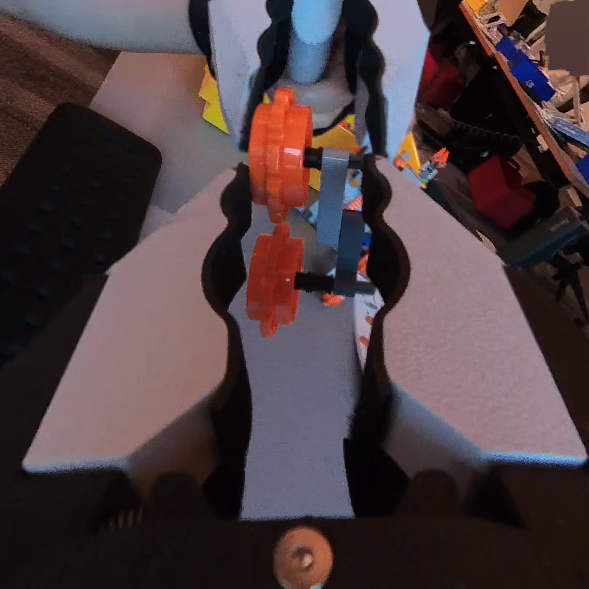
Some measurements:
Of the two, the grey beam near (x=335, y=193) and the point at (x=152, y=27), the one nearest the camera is the grey beam near (x=335, y=193).
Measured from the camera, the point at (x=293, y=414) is 448 mm away.
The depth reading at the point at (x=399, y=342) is 81 mm.
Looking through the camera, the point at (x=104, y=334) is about 84 mm away.
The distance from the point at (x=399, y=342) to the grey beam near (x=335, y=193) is 80 mm.
